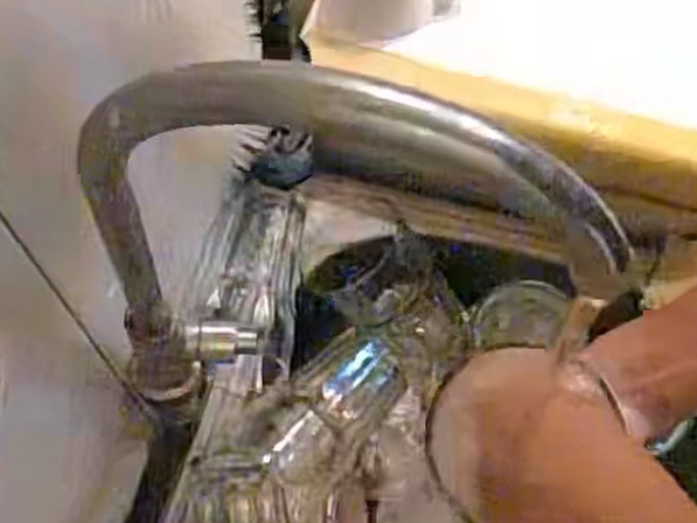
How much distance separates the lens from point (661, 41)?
708 mm

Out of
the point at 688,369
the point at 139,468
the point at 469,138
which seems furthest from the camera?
the point at 139,468

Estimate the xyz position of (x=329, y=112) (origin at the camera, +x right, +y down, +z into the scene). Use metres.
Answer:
(-0.005, -0.040, 0.238)

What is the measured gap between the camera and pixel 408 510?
2.273ft

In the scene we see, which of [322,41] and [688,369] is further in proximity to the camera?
[322,41]

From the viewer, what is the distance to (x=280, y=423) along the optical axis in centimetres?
65.5

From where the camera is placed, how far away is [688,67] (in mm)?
699

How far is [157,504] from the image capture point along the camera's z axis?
2.058 feet

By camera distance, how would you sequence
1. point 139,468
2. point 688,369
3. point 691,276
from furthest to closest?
point 691,276, point 139,468, point 688,369

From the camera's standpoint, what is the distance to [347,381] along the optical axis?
660mm

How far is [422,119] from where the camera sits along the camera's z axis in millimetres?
238

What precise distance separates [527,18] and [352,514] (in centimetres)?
41.2

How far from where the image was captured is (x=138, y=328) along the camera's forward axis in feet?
1.52

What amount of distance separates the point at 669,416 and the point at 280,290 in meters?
0.28

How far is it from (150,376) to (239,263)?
0.379ft

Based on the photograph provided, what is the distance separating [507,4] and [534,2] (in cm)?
2.3

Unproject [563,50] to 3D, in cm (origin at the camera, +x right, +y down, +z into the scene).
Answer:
(17.0, -16.6, 70.6)

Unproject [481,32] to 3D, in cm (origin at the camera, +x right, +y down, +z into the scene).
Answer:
(10.5, -18.1, 70.2)

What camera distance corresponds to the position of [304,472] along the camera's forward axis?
66.8 cm

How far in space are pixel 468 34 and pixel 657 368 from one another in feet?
1.07

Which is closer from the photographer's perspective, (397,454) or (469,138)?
(469,138)

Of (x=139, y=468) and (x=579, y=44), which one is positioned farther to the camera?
(x=579, y=44)
